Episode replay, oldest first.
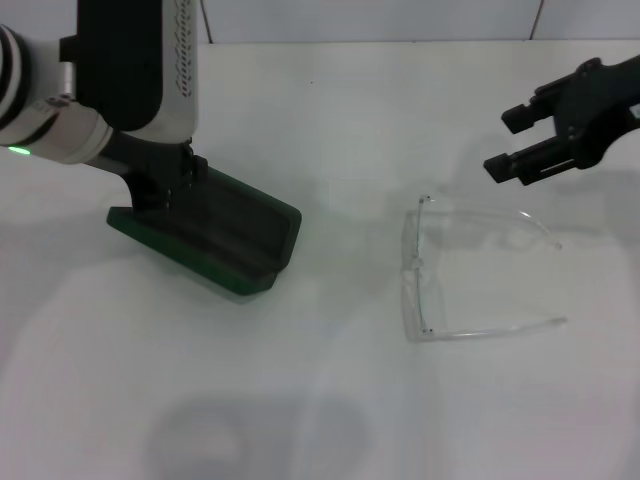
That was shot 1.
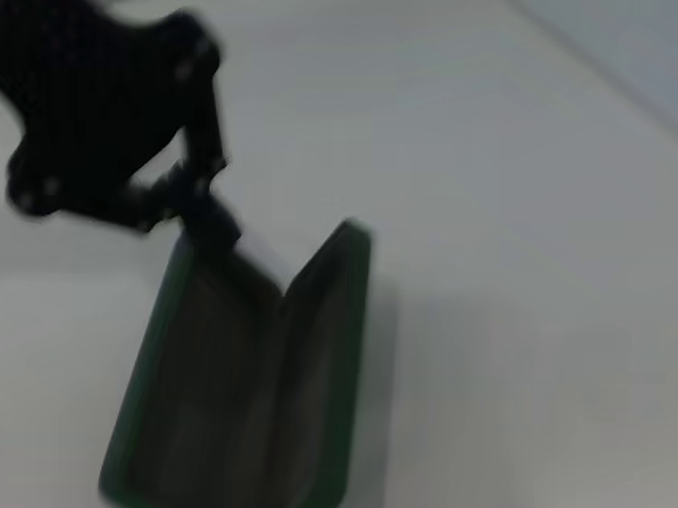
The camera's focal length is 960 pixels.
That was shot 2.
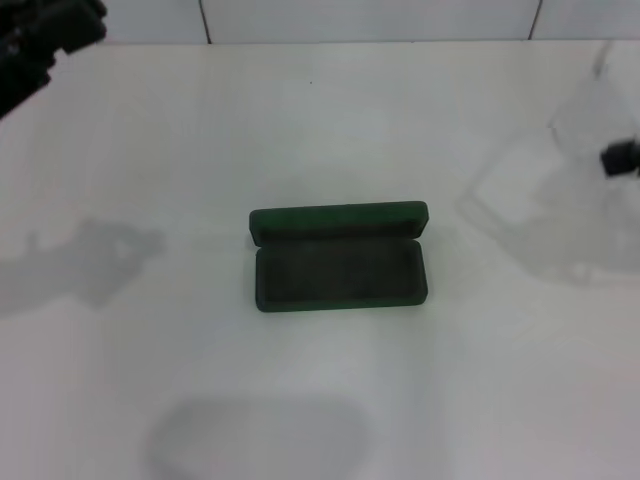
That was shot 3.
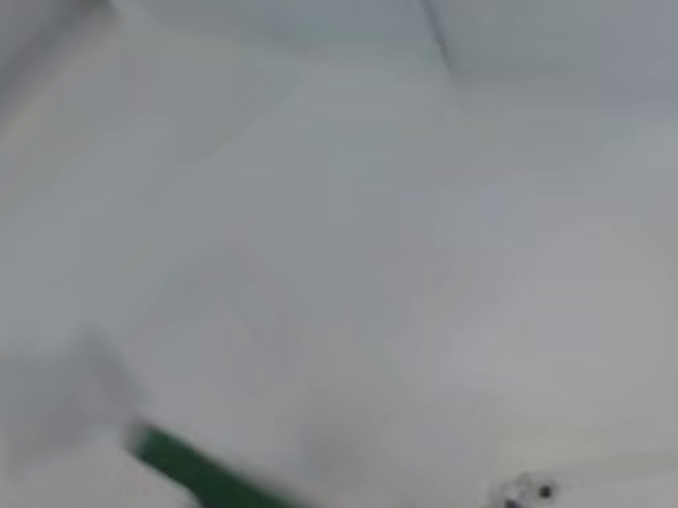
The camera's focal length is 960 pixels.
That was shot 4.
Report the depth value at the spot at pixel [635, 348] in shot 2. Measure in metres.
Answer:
0.488 m
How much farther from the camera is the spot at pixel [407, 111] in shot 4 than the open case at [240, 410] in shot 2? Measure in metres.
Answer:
0.216 m
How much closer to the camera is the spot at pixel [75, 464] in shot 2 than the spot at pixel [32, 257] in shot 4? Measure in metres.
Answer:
0.269 m
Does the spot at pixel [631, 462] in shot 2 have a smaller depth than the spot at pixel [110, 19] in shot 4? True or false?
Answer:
True
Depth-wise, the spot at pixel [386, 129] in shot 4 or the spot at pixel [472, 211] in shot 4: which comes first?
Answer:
The spot at pixel [472, 211] in shot 4
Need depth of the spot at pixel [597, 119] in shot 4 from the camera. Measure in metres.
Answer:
0.585 m
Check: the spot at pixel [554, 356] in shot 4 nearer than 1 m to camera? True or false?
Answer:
True
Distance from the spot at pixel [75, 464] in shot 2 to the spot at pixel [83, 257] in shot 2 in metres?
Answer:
0.151 m
